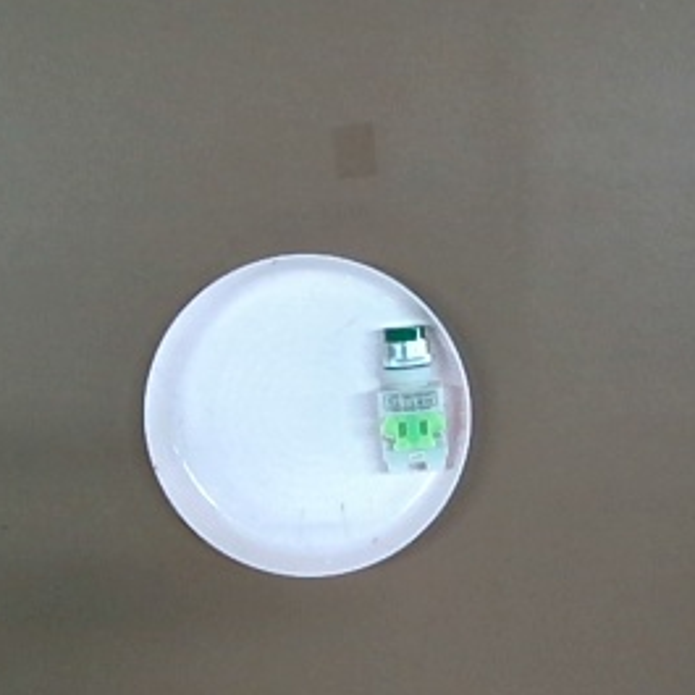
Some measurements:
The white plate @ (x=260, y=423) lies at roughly 58.9 cm from the camera.
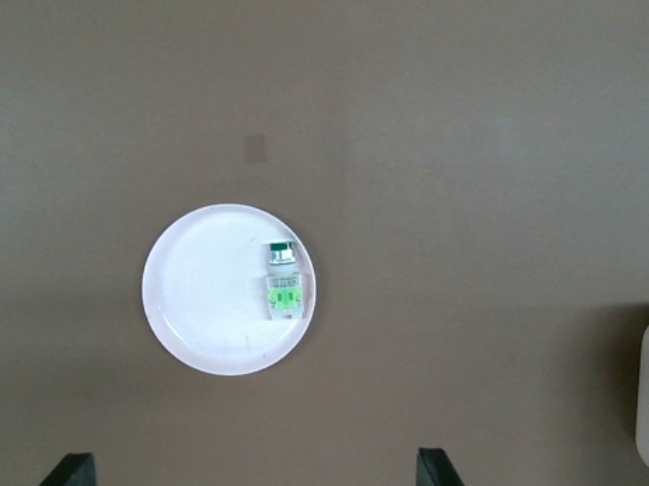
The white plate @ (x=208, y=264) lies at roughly 59.0 cm from the camera.
